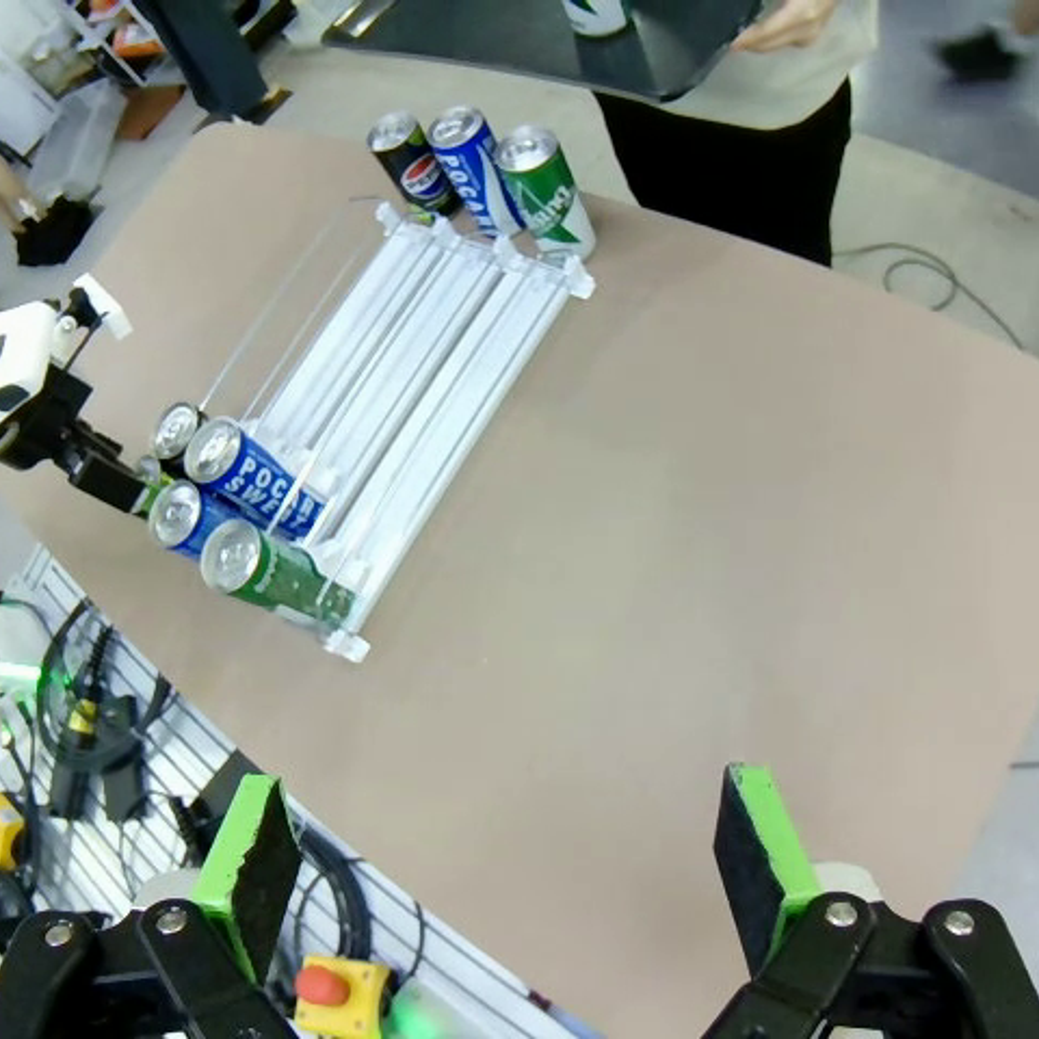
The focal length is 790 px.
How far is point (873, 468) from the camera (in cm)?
53.8
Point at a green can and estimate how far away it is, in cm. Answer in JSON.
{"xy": [254, 568], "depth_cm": 50.8}
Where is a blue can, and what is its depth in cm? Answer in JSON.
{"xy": [187, 514], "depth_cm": 54.1}
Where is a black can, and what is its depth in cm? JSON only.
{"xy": [399, 146], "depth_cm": 64.2}
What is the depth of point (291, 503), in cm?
61.5
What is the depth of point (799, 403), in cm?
57.0
